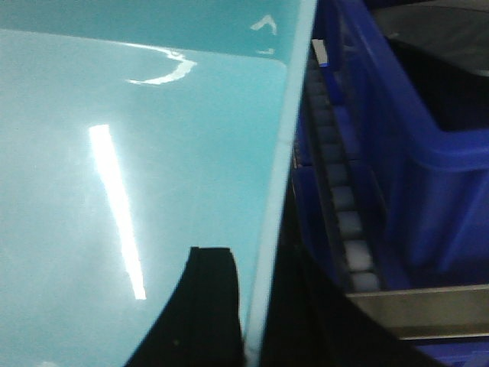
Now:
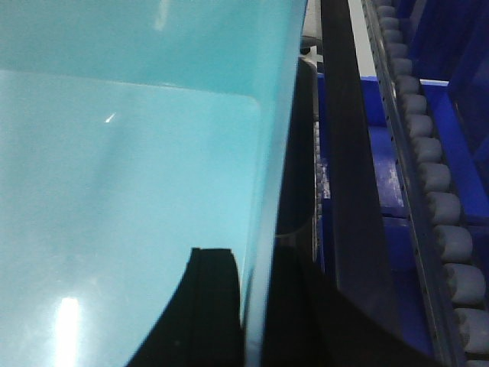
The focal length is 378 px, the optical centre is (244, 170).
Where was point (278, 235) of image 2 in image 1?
[285, 217]
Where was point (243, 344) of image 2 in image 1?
on the gripper
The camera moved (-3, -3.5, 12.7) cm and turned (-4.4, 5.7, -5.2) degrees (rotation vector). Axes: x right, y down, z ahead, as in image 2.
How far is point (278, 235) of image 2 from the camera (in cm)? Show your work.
In image 1: (285, 217)
Lens distortion: small
Without the rotation = (285, 217) rotated by (4.4, -5.7, 5.2) degrees = (244, 189)
Parallax in y = 189 - 235 = -46 px
Pixels from centre = 189 - 170 = 19 px
Depth = (focal length × move down - pixels from centre × move ahead) / parallax = (378 × (-3.5) - 19 × 12.7) / (-46) = (-1323 - 241.3) / (-46) = -1564.3 / (-46) = 34.0 cm
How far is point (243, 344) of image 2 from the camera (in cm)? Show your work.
In image 1: it moves with the camera, so can't triangulate
Estimated depth ≈ 7.6 cm
